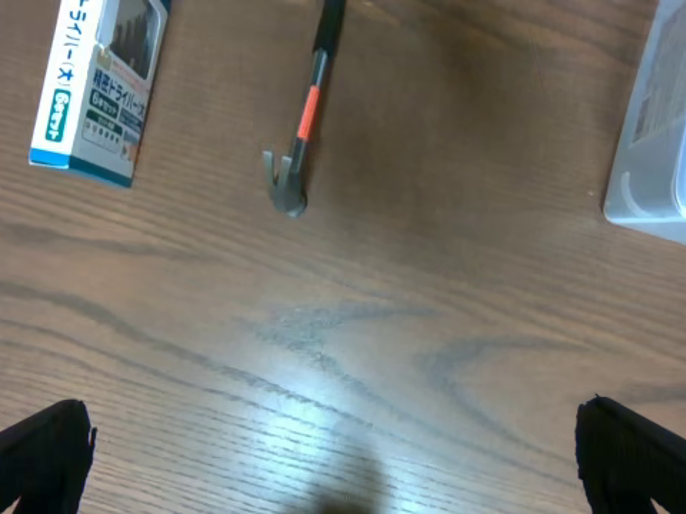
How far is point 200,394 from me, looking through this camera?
approx. 12.2 inches
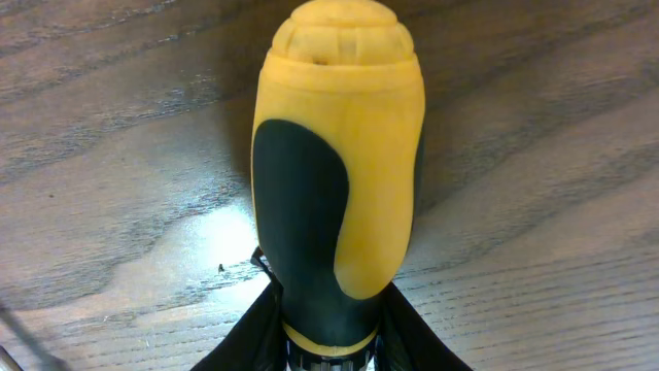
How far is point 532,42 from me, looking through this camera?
approx. 2.6 inches
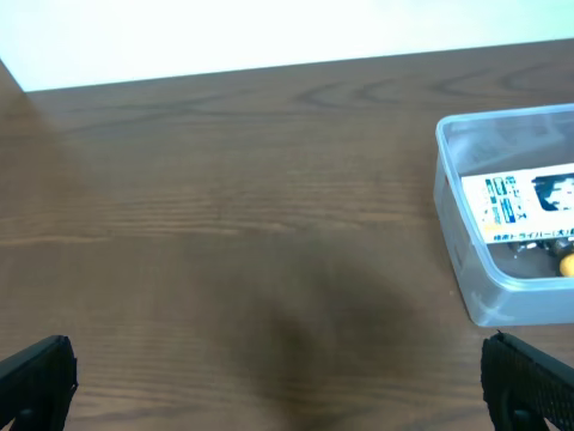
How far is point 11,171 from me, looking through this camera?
approx. 22.3 inches
